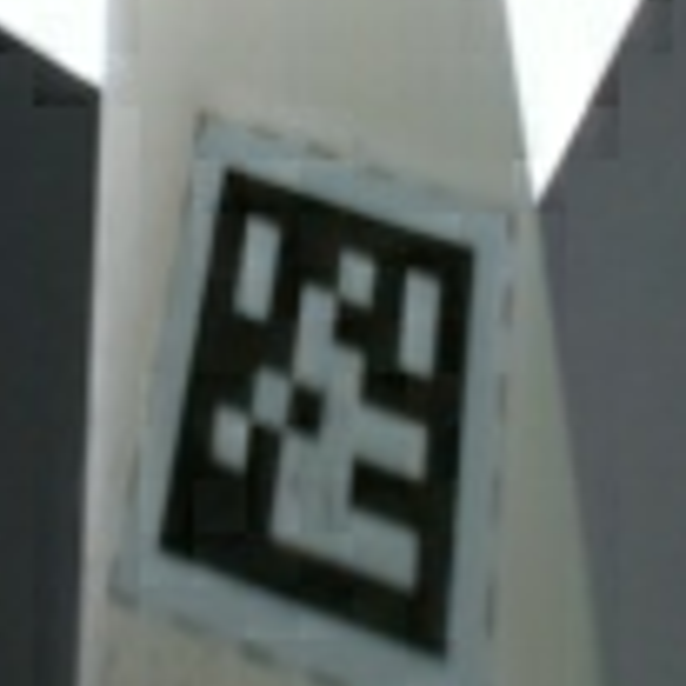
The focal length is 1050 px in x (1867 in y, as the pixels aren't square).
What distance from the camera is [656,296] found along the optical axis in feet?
0.711

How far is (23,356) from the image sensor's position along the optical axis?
228 millimetres

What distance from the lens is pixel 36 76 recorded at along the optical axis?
0.639 ft

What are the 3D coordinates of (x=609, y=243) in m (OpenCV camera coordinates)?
(0.052, -0.011, 0.211)

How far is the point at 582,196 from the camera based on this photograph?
0.675 ft

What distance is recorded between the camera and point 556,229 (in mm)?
210

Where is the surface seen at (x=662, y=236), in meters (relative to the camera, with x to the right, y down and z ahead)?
(0.062, -0.012, 0.210)

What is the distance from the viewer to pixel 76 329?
0.224 metres

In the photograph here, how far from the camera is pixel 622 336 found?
0.222 m

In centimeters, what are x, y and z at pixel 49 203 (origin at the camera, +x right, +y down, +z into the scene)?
(-5.9, -1.6, 20.9)

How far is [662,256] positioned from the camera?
0.212 meters

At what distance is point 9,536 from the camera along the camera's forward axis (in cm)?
25.5
